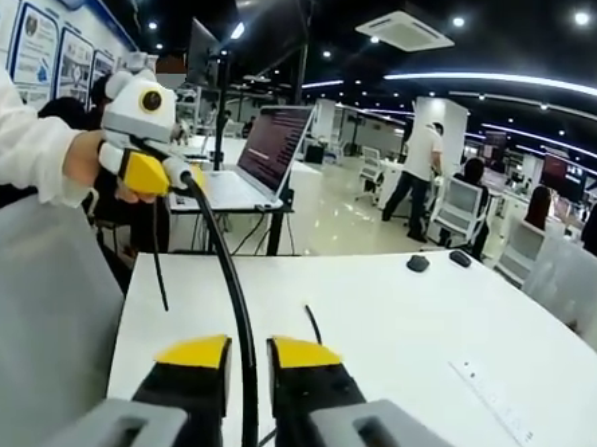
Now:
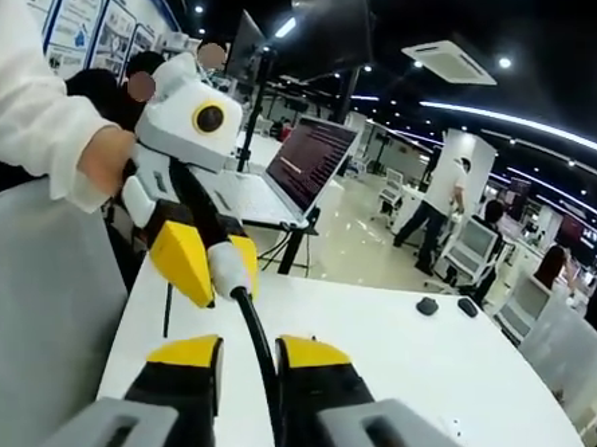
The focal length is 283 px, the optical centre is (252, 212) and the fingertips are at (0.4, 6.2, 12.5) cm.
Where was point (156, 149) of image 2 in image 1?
[117, 130]
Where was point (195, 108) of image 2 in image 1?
[139, 94]
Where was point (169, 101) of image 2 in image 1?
[120, 95]
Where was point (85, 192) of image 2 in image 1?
[70, 190]
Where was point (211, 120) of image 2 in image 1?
[152, 101]
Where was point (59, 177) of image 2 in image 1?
[46, 184]
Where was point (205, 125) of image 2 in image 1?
[149, 105]
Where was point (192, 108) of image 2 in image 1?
[137, 95]
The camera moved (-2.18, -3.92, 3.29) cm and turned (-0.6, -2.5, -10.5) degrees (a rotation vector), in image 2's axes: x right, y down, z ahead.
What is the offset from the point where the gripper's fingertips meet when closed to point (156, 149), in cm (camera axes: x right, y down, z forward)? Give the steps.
Match in image 1: (117, 130)
Lens distortion: too large to triangulate
Estimated depth: about 20.7 cm
Right of the camera: about -7.5 cm
Down from the camera: about -4.9 cm
Offset = (right, down, depth) - fingertips = (-7.5, -4.9, 20.7) - (0.4, 6.2, 12.5) = (-7.9, -11.1, 8.2) cm
Between the fingers? no
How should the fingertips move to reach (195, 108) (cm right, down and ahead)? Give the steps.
Match in image 1: (139, 94)
Lens distortion: too large to triangulate
Estimated depth: about 20.1 cm
Right of the camera: about -4.3 cm
Down from the camera: about -7.9 cm
Offset = (right, down, depth) - fingertips = (-4.3, -7.9, 20.1) - (0.4, 6.2, 12.5) = (-4.7, -14.1, 7.6) cm
Between the fingers? no
